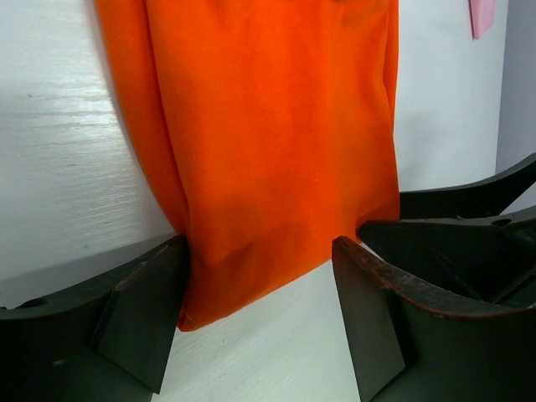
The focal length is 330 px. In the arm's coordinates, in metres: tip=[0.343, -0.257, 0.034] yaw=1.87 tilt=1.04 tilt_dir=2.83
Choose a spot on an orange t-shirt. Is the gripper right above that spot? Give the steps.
Orange t-shirt: at (257, 102)
Spot straight below the gripper: (244, 238)
Gap right in the image ≈ 0.009 m
Gap up in the image ≈ 0.064 m
Image right, in the arm's axes = (cos(yaw), sin(yaw)) = (cos(1.87), sin(1.87)) = (-0.295, 0.956)
Image up, in the arm's axes = (-sin(yaw), cos(yaw)) = (-0.956, -0.295)
Move = gap right × image right + gap up × image up = 0.009 × (-0.295, 0.956) + 0.064 × (-0.956, -0.295) = (-0.064, -0.010) m
New position = tip + move = (0.343, -0.257) + (-0.064, -0.010) = (0.279, -0.267) m
Length of the move = √((-0.064)² + (-0.010)²) = 0.065 m
Lined up (within 0.02 m)? 0.065 ≥ 0.02, so no
